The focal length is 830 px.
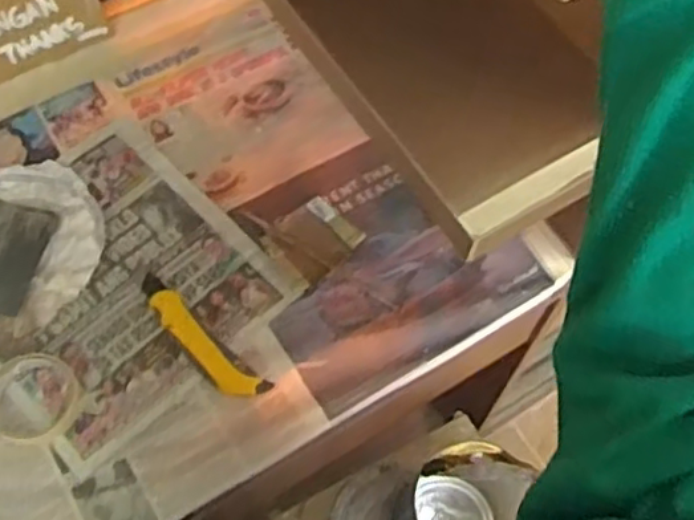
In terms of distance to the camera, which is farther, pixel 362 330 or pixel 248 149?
pixel 248 149

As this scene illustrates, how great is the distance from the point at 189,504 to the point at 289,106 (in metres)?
0.46

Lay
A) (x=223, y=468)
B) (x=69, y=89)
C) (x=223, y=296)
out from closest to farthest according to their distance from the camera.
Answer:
(x=223, y=468) < (x=223, y=296) < (x=69, y=89)

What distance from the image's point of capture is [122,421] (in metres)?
0.80

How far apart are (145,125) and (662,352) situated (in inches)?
30.10

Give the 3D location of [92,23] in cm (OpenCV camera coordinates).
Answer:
(-30.4, -28.2, 99.2)

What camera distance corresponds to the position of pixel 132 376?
821mm

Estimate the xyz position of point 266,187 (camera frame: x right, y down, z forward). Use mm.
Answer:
(-90, -80, 917)

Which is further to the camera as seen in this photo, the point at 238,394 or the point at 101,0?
the point at 101,0

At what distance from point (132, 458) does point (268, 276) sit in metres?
0.23

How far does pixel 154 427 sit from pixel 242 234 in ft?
0.73

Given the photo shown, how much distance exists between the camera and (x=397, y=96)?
982 millimetres

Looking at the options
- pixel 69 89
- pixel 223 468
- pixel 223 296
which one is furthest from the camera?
pixel 69 89

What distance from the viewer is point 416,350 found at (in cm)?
83.4

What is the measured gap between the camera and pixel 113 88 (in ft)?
3.20

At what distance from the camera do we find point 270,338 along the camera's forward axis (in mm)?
846

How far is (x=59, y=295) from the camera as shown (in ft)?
2.72

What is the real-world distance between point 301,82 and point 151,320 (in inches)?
13.38

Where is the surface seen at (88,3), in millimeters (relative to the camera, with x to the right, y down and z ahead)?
(-305, -303, 980)

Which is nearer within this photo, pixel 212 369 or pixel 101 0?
pixel 212 369

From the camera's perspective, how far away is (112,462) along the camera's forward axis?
0.78 metres

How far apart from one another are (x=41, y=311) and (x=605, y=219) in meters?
0.66

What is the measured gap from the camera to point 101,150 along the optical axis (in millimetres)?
932
